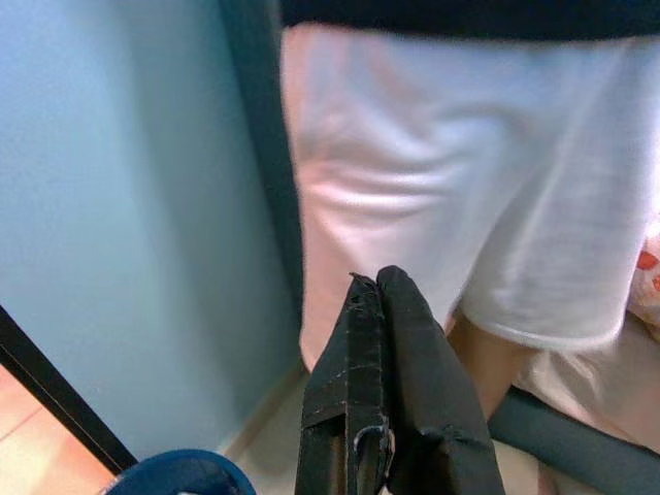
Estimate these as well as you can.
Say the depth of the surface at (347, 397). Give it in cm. It's 6.4cm away.
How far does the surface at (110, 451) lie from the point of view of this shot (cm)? The depth is 63.1cm.
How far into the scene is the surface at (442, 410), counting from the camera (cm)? Maybe 6.2cm.
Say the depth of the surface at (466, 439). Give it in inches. About 2.3in from the camera.
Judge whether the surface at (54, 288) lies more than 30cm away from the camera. Yes
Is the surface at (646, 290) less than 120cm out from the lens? Yes
